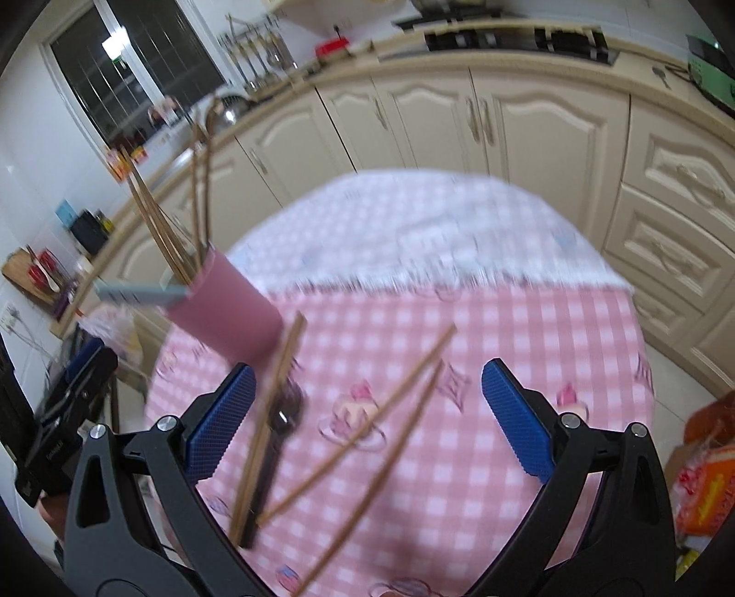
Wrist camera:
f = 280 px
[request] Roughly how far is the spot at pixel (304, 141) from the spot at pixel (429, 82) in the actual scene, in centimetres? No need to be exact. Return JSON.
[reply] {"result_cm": 70}
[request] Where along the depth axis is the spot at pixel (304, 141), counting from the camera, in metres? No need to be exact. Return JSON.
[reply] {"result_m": 1.17}
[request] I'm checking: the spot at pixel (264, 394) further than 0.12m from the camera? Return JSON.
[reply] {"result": true}
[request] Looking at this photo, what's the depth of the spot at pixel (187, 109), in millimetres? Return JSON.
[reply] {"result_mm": 1049}
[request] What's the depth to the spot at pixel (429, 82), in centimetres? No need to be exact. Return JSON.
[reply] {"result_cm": 65}
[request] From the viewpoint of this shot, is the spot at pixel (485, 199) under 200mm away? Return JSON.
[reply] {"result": false}
